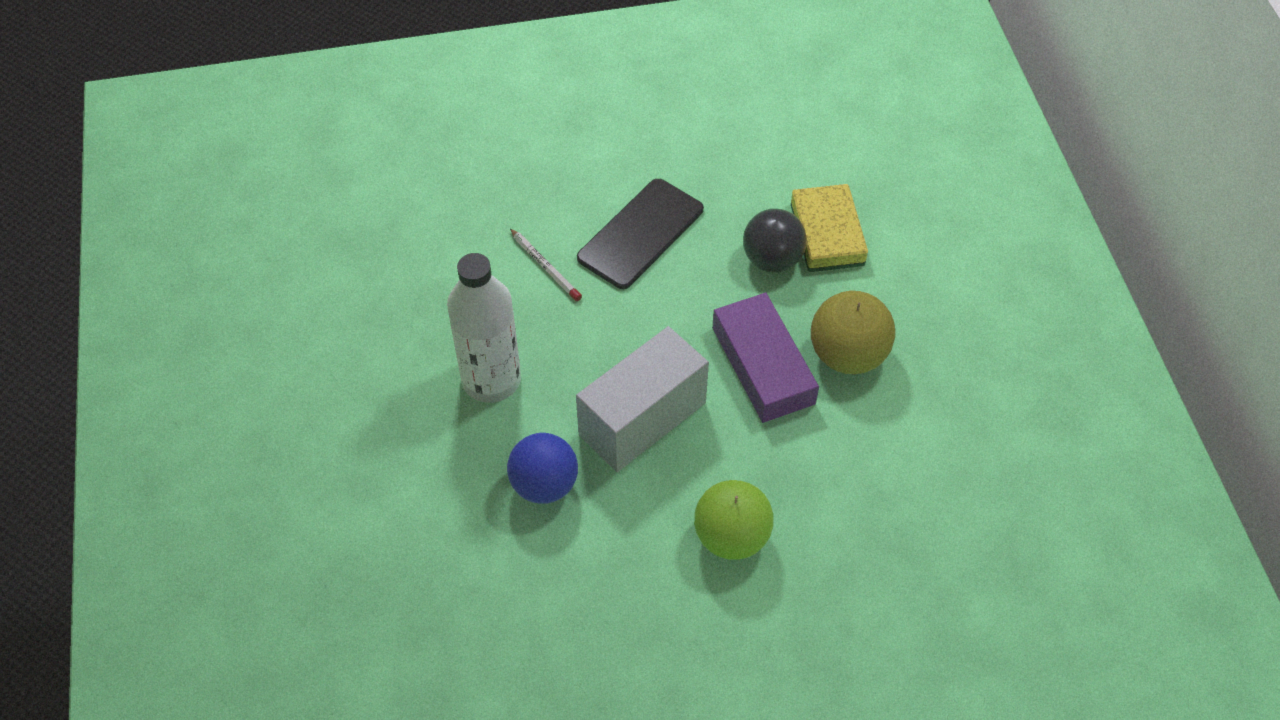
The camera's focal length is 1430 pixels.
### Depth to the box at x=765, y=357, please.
around 1.41 metres

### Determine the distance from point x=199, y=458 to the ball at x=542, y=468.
around 0.35 metres

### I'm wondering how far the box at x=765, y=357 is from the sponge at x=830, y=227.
around 0.19 metres

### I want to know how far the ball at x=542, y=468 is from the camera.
around 1.31 metres

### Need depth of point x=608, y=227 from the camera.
around 1.54 metres

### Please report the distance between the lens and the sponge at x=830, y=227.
around 1.51 metres

